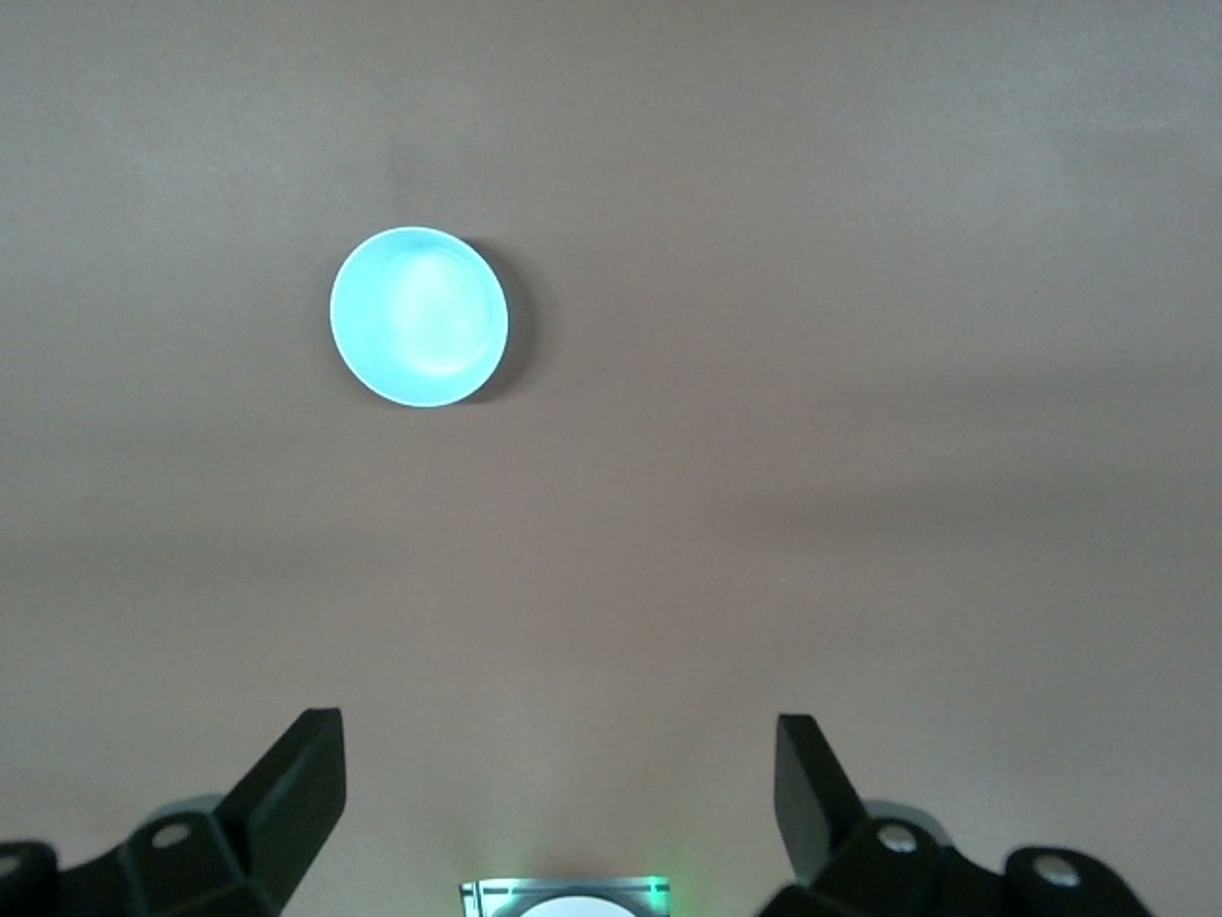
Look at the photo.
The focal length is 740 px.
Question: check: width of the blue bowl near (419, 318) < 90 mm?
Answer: no

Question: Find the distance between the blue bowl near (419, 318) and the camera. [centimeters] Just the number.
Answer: 53.5

